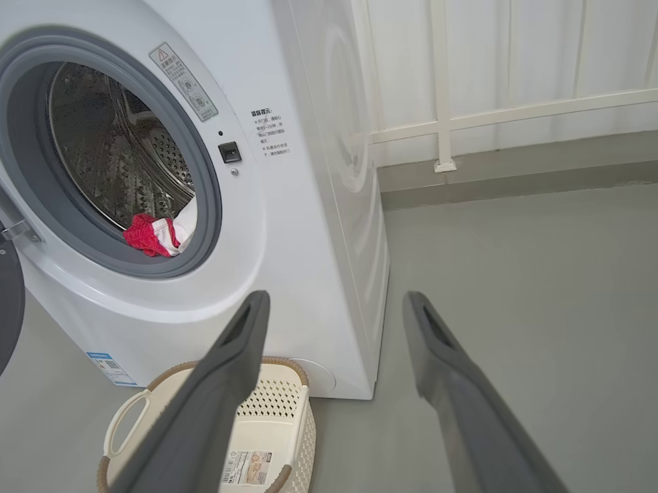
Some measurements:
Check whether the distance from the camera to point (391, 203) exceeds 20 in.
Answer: yes
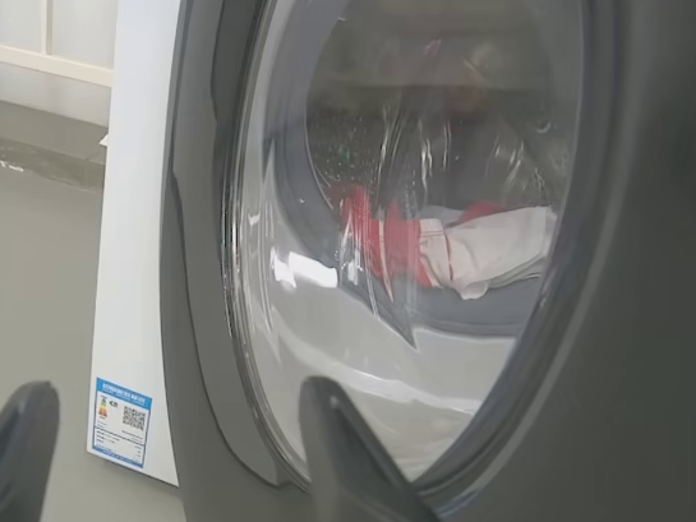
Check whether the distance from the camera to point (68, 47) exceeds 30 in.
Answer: yes
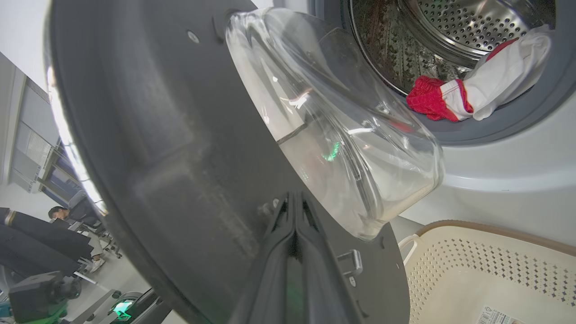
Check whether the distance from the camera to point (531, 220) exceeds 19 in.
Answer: no
